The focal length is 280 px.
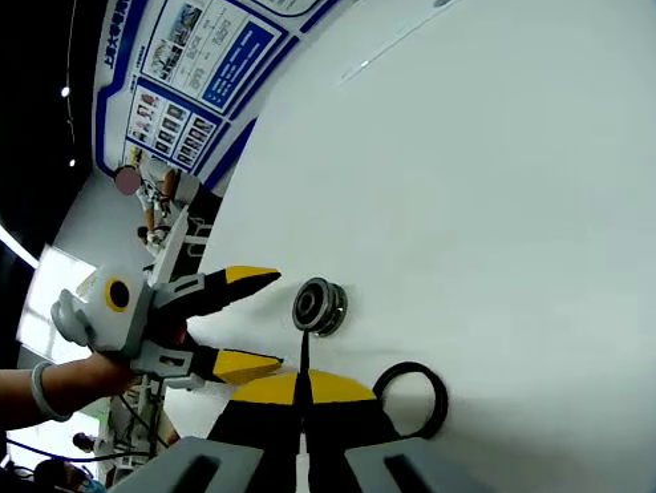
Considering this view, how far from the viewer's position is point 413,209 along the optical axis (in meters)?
0.189

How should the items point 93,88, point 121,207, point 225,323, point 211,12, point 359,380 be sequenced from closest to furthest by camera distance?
1. point 359,380
2. point 225,323
3. point 211,12
4. point 93,88
5. point 121,207

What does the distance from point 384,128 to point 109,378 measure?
360mm

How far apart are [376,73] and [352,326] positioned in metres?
0.320

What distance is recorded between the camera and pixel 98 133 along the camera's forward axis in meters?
2.587

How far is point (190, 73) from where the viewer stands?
1.991 meters

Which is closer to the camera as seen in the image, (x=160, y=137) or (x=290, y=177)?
(x=290, y=177)

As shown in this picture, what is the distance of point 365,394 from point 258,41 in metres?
2.434

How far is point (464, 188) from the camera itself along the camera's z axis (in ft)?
0.525

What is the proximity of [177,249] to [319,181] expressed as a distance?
196.0 centimetres

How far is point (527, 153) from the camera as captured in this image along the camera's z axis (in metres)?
0.128

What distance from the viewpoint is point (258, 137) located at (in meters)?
0.733

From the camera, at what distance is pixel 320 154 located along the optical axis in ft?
1.140

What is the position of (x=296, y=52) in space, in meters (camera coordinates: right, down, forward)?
(-0.217, -1.552, 1.861)

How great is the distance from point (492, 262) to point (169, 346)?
0.801 feet

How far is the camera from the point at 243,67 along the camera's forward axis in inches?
77.73

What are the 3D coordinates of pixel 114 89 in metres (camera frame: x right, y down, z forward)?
(-2.262, -1.704, 2.030)

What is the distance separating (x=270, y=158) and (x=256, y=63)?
202.0 cm

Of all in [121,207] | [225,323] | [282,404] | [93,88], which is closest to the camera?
[282,404]

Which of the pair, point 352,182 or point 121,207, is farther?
point 121,207

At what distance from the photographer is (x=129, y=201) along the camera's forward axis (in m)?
3.486

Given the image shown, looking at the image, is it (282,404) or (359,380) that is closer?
(282,404)

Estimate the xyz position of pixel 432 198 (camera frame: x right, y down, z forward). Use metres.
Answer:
(0.070, -0.032, 0.179)
